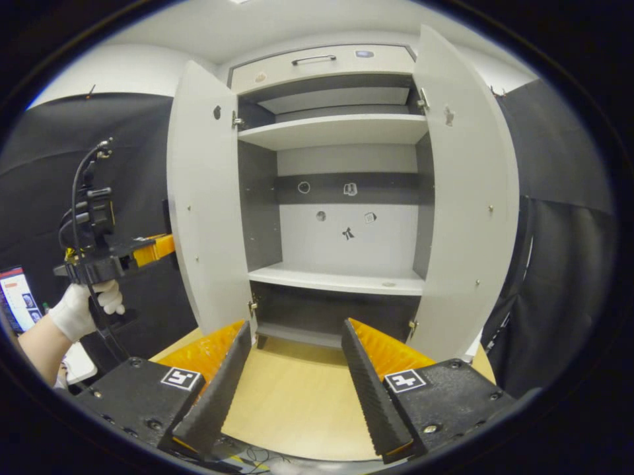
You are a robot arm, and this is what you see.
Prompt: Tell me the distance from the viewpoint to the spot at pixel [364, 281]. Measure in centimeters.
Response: 58.1 cm

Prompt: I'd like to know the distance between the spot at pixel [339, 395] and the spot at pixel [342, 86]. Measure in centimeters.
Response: 103.1 cm

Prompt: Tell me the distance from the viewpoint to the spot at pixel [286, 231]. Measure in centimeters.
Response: 85.9 cm

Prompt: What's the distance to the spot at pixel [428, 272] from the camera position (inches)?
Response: 16.9 in

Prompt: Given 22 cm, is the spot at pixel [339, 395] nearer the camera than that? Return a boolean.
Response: false

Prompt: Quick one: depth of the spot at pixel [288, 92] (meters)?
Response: 0.484 m

